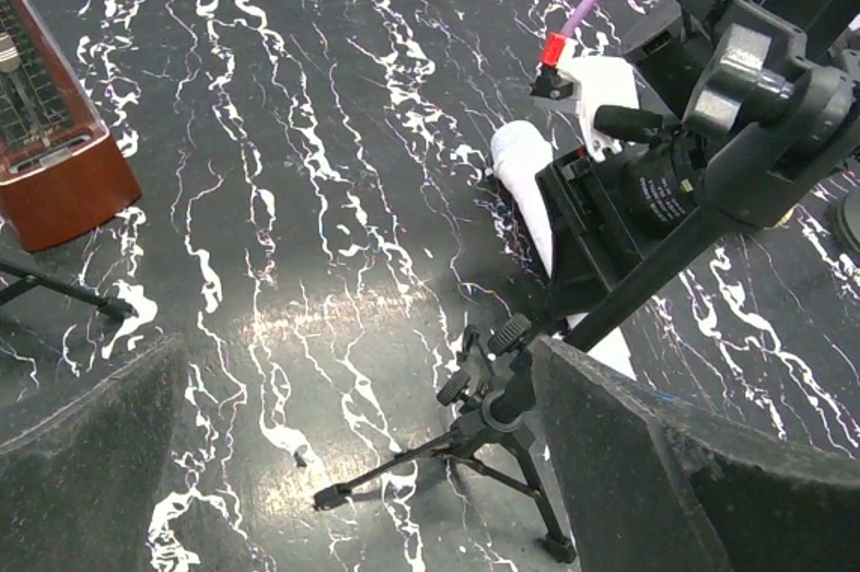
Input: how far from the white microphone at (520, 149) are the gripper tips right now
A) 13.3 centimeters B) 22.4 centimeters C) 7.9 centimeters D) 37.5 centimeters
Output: D
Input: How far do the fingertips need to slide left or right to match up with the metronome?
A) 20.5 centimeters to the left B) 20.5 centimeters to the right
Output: A
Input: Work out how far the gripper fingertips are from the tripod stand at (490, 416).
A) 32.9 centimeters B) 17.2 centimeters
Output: B
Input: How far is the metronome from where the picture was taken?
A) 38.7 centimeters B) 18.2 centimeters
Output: A
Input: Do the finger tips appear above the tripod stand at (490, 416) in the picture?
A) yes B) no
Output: A
